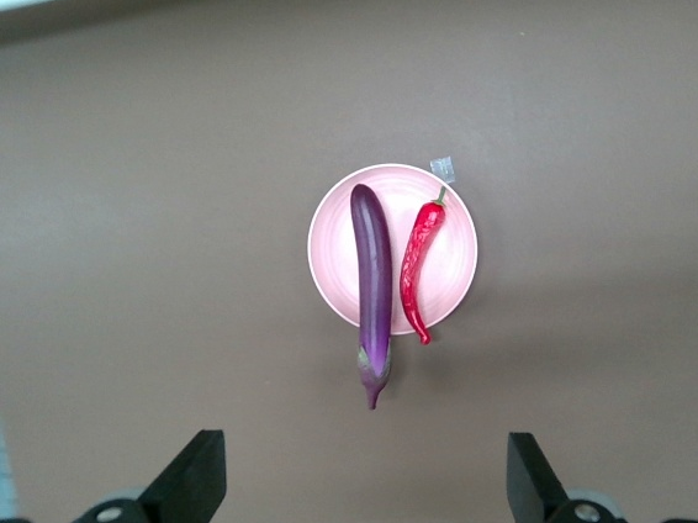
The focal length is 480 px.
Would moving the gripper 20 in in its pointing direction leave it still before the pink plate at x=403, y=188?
Nope
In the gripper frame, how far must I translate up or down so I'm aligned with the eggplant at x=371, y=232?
6.2 cm up
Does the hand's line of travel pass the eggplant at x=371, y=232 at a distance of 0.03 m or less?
Nope
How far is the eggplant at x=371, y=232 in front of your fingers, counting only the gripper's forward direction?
36.9 cm
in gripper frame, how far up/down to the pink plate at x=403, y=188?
11.3 cm up
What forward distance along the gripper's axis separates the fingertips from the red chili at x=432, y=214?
37.6 cm
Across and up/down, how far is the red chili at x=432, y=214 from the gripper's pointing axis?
4.7 cm to the right; 8.3 cm up
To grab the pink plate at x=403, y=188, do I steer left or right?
Right
